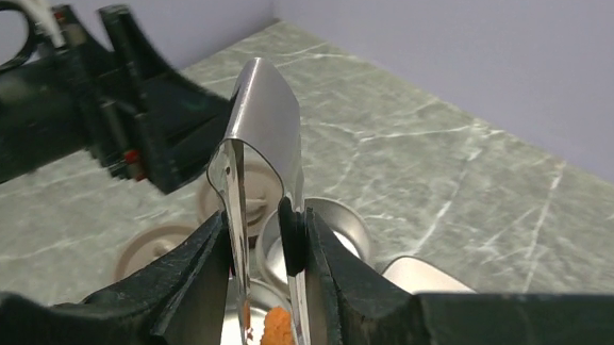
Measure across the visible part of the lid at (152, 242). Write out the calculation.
Physical size: about 8.2 cm
Endpoints: (116, 266), (185, 223)
Size in the image = sqrt((185 - 116)^2 + (266 - 223)^2) = 81 px
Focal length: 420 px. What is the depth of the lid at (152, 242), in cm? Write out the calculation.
Depth = focal length * physical size / size in the image = 420 * 8.2 / 81 = 42.5 cm
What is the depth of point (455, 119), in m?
0.603
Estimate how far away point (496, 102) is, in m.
0.583
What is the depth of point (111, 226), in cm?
48.7
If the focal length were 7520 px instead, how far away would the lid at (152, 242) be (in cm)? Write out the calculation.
Depth = focal length * physical size / size in the image = 7520 * 8.2 / 81 = 761.3 cm
